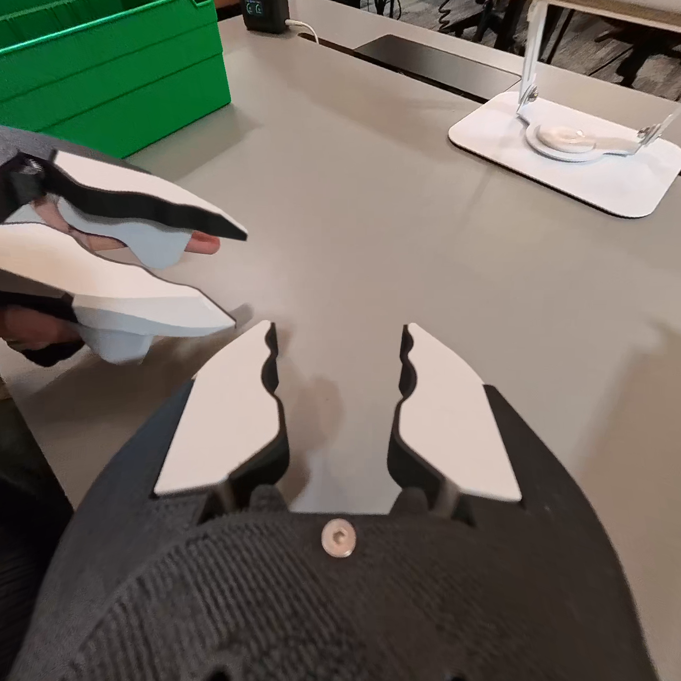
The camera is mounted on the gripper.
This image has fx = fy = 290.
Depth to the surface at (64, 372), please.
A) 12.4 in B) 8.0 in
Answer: B
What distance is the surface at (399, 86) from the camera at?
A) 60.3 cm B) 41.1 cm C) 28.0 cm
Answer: B
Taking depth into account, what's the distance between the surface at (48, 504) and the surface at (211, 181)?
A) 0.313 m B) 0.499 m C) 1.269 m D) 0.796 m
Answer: A
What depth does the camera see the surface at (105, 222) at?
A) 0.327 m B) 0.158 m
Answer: B
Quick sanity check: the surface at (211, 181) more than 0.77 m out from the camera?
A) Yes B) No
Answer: B
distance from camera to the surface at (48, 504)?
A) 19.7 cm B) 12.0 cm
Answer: A
